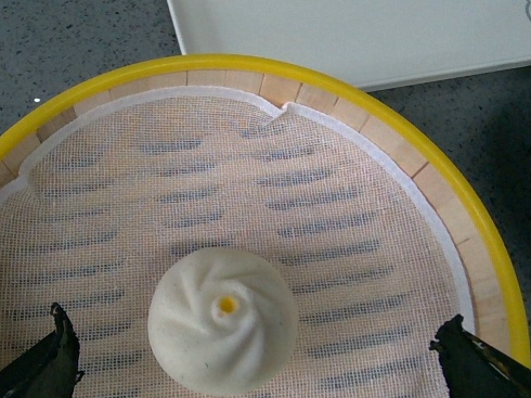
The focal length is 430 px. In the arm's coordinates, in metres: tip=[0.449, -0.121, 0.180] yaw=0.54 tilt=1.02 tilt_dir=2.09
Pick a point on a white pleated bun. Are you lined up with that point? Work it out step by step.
White pleated bun: at (222, 321)
Where the gripper would land if lowered vertically: (234, 383)
Error right in the picture ~ -0.004 m
Error up in the picture ~ 0.018 m
Picture right, in the arm's axes = (cos(yaw), sin(yaw)) = (cos(0.54), sin(0.54)) = (0.858, 0.514)
Picture up, in the arm's axes = (-sin(yaw), cos(yaw)) = (-0.514, 0.858)
Move = error right * picture right + error up * picture up = -0.004 * (0.858, 0.514) + 0.018 * (-0.514, 0.858) = (-0.013, 0.013) m
Target = tip + move = (0.449, -0.121) + (-0.013, 0.013) = (0.436, -0.108) m
Length of the move = sqrt((-0.013)**2 + 0.013**2) = 0.018 m
Lined up (within 0.02 m)? 0.018 < 0.02, so yes
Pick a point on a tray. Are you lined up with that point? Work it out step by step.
Tray: at (358, 26)
Where the gripper would land if lowered vertically: (234, 383)
Error right in the picture ~ 0.088 m
Error up in the picture ~ 0.236 m
Picture right, in the arm's axes = (cos(yaw), sin(yaw)) = (cos(0.54), sin(0.54)) = (0.858, 0.514)
Picture up, in the arm's axes = (-sin(yaw), cos(yaw)) = (-0.514, 0.858)
Move = error right * picture right + error up * picture up = 0.088 * (0.858, 0.514) + 0.236 * (-0.514, 0.858) = (-0.046, 0.248) m
Target = tip + move = (0.449, -0.121) + (-0.046, 0.248) = (0.403, 0.127) m
Length of the move = sqrt((-0.046)**2 + 0.248**2) = 0.252 m
Lined up (within 0.02 m)? 0.252 >= 0.02, so no
